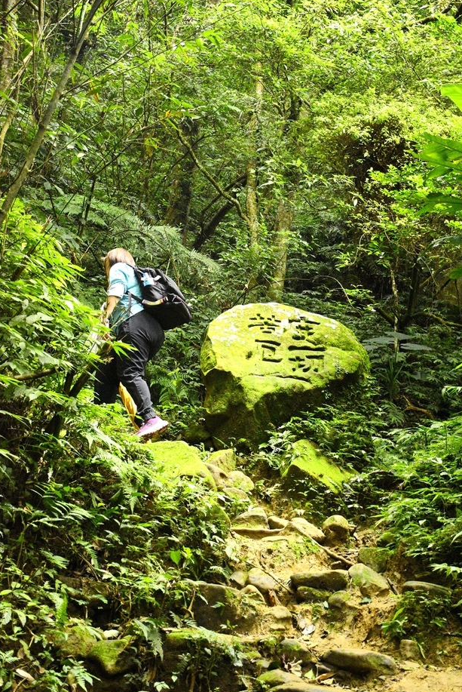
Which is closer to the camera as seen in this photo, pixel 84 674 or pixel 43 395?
pixel 84 674

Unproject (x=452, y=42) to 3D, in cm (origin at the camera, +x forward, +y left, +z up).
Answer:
(876, -314, 430)

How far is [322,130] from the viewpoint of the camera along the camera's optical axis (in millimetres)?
8931

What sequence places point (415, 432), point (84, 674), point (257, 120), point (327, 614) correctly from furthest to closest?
point (257, 120), point (415, 432), point (327, 614), point (84, 674)

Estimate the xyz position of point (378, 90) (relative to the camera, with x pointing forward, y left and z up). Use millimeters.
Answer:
(9138, -2182, 3763)

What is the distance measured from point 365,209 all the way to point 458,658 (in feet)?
20.8

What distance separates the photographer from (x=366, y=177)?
8949mm

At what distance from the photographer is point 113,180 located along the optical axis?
31.8 feet

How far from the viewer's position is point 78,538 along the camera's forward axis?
11.5 feet

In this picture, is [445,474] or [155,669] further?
[445,474]

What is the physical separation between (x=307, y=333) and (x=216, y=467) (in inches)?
99.9

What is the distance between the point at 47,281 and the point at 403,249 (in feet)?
19.1

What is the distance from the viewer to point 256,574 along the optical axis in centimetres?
430

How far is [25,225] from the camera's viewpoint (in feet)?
12.0

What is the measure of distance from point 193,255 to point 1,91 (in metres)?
5.86

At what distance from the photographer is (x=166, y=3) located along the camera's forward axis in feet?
26.4

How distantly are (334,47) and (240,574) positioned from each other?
316 inches

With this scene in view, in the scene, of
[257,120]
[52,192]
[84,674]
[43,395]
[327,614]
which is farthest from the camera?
[257,120]

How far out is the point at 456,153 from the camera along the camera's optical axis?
7.74ft

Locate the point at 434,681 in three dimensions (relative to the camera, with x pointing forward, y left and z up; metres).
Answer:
(3.38, -1.10, -1.82)

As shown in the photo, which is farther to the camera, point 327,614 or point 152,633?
point 327,614

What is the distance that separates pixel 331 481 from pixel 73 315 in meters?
3.21

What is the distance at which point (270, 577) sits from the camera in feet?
14.3
